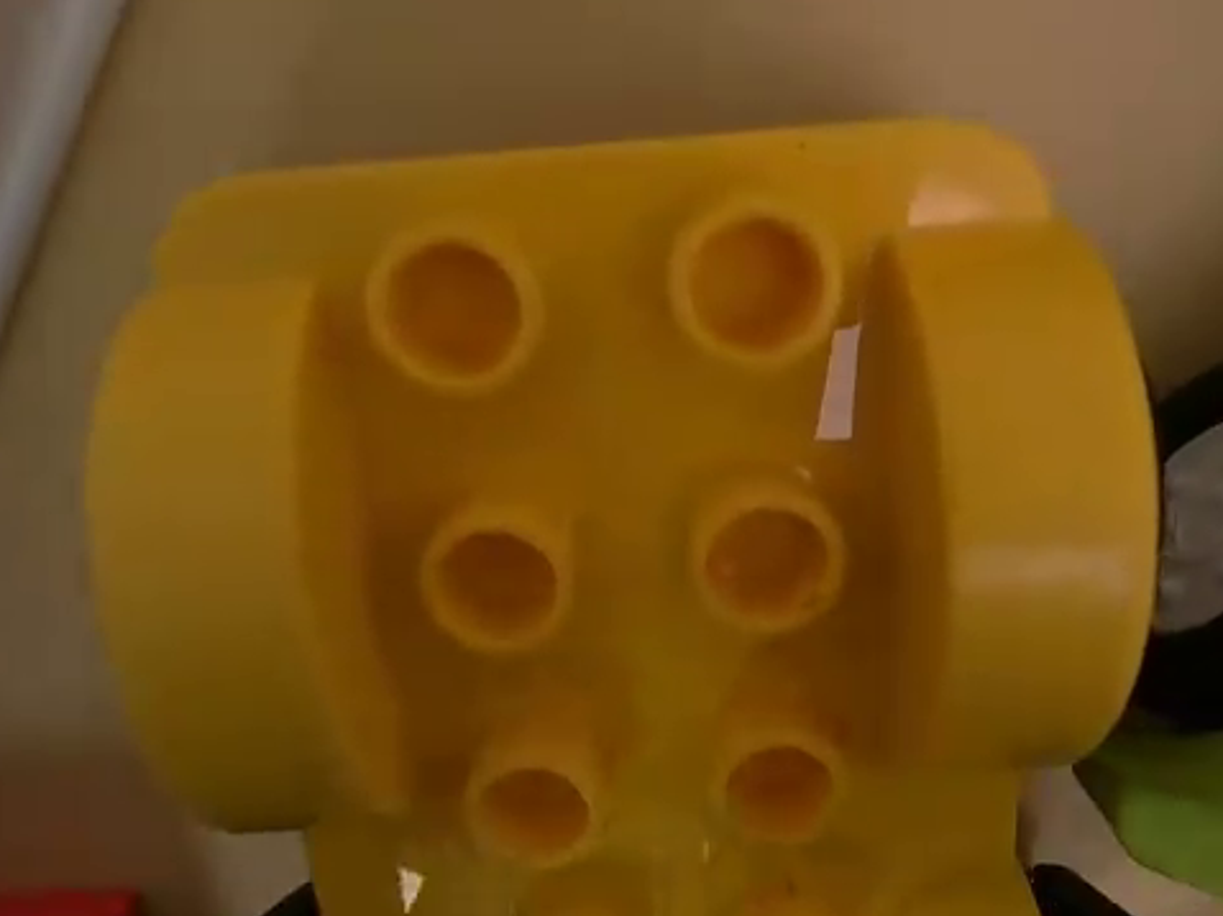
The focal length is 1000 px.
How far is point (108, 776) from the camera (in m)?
0.09
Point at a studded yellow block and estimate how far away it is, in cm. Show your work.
Location: (640, 479)
Endpoints: (108, 644), (1142, 644)
Size in the image = 1142 - 108 = 1034 px
Actual size: about 5.6 cm
Depth = focal length * actual size / size in the image = 1000 * 5.6 / 1034 = 5.4 cm
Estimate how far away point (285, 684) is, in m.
0.05
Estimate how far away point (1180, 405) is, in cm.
7.6
